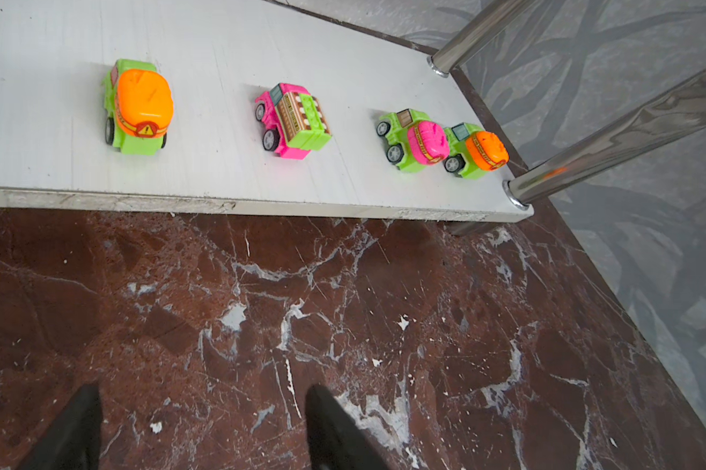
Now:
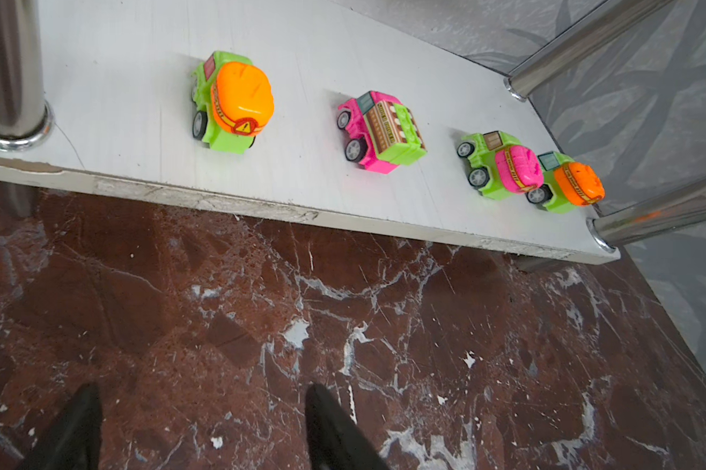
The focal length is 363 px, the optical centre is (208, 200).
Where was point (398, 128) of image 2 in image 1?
[303, 117]
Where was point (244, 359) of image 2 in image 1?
[182, 347]
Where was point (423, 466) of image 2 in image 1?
[358, 424]
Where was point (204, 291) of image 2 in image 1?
[140, 287]
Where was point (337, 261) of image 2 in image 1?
[273, 244]
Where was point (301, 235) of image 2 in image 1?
[237, 224]
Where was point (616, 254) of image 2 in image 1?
[529, 211]
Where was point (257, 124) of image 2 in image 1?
[157, 126]
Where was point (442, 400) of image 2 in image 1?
[377, 362]
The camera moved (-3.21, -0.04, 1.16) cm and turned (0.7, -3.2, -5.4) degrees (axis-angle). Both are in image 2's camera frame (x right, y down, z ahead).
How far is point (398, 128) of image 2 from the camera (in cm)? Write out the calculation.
In image 1: (303, 117)
Lens distortion: small
Without the rotation = (303, 117) rotated by (-0.7, 3.2, 5.4) degrees = (332, 131)
Shift in x = 332 - 398 = -66 px
Pixels from centre = 332 - 208 = 124 px
Depth = (focal length · move right - pixels from centre · move ahead) / shift = (363 · (-3.21) - 124 · 1.16) / (-66) = (-1165.23 - 143.84) / (-66) = -1309.07 / (-66) = 19.8 cm
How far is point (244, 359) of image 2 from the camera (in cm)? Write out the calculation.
In image 1: (182, 347)
Lens distortion: small, but non-square pixels can throw off triangulation
Depth by eye ≈ 20.9 cm
